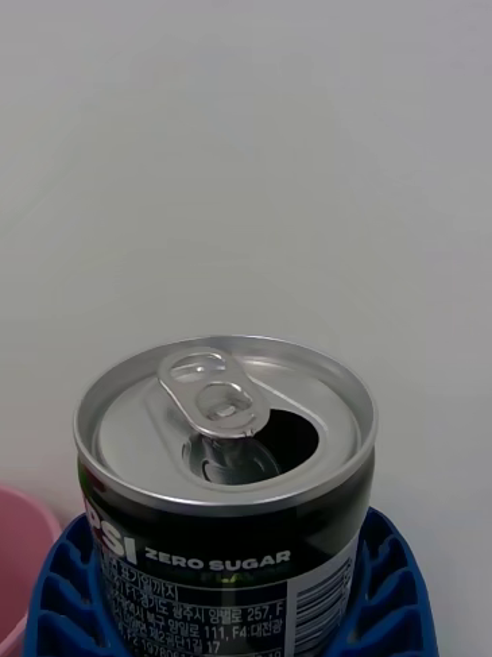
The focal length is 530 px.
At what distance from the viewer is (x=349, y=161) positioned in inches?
7.47

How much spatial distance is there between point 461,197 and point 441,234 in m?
0.013

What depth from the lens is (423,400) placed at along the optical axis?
0.659 feet

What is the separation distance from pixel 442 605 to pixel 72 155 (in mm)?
251

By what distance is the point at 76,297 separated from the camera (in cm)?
25.6

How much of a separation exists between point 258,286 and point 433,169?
7.7 centimetres

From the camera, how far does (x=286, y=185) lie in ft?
0.658

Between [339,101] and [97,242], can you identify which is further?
[97,242]

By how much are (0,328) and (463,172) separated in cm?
23.7

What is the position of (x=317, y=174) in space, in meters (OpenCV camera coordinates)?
(0.026, -0.056, 0.195)

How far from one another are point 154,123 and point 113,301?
0.268 feet

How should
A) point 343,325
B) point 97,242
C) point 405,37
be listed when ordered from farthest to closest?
point 97,242 → point 343,325 → point 405,37

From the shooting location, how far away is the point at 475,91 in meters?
0.170

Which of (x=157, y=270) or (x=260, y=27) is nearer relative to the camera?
(x=260, y=27)

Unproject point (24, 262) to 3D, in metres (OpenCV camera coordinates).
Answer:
(-0.112, -0.033, 0.264)

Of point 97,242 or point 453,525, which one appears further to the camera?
point 97,242

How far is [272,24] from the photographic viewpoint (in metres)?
0.188

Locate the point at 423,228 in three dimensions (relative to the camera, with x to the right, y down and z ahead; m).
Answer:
(0.061, -0.034, 0.186)

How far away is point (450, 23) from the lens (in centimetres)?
16.7

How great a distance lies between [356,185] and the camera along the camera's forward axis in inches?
7.52

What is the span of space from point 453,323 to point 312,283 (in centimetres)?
5.3

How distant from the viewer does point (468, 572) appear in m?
0.212

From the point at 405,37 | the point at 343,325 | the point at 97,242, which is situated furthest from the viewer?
the point at 97,242
